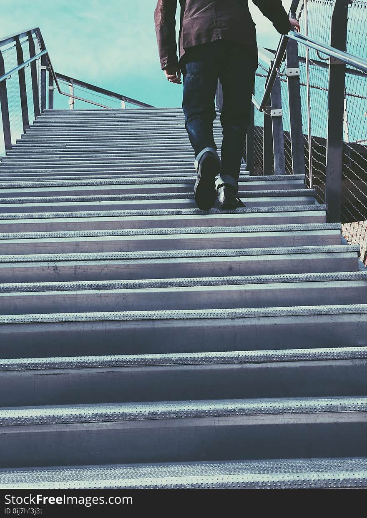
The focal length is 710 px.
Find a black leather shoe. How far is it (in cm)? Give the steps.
Pixel: (207, 181)
Edges: (202, 210), (210, 151)
Size in the image = √((210 − 202)² + (210 − 151)²) = 60 px
Actual size ≈ 27.9 cm
Distance = focal length × actual size ÷ size in the image = 710 × 27.9 ÷ 60 = 330.1 cm
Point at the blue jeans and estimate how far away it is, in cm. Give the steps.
Pixel: (234, 99)
Edges: (216, 41), (223, 183)
Size in the image = √((223 − 216)² + (183 − 41)²) = 142 px
Actual size ≈ 70.9 cm
Distance = focal length × actual size ÷ size in the image = 710 × 70.9 ÷ 142 = 354.5 cm
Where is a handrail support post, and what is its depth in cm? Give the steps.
Pixel: (295, 108)
Edges: (290, 39), (299, 174)
Size in the image = √((299 − 290)² + (174 − 39)²) = 135 px
Actual size ≈ 82.4 cm
Distance = focal length × actual size ÷ size in the image = 710 × 82.4 ÷ 135 = 433.4 cm
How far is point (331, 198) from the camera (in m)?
3.593
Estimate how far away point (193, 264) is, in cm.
312.2
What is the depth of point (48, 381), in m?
2.528
